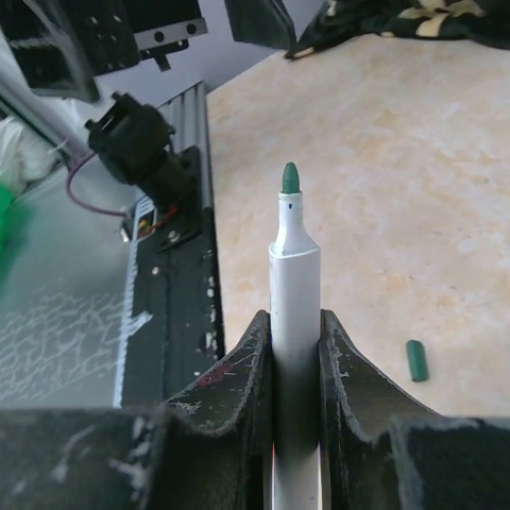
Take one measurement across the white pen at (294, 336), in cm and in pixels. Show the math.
True size ≈ 1.2 cm
Endpoints: (272, 336), (319, 336)
Apparent size = 319 − 272 = 47 px
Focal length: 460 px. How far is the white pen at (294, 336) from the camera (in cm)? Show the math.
Depth = focal length × true size / apparent size = 460 × 1.2 / 47 = 11.7 cm
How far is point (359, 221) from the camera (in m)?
0.468
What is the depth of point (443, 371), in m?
0.342
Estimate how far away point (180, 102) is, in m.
0.837
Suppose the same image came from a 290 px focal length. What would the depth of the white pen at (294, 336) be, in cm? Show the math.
Depth = focal length × true size / apparent size = 290 × 1.2 / 47 = 7.4 cm
